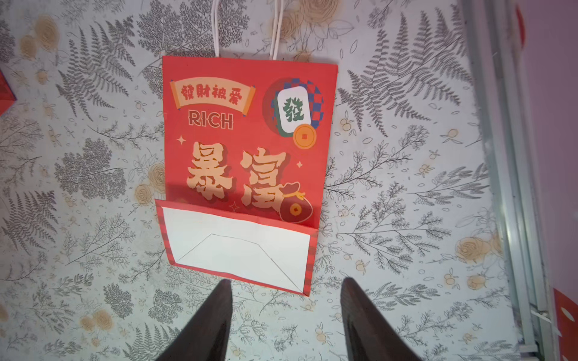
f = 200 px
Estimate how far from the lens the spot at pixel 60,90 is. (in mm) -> It's about 241 millimetres away.
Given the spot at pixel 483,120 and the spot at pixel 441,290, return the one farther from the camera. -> Looks like the spot at pixel 441,290.
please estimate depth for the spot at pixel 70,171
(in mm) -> 268 millimetres, roughly.
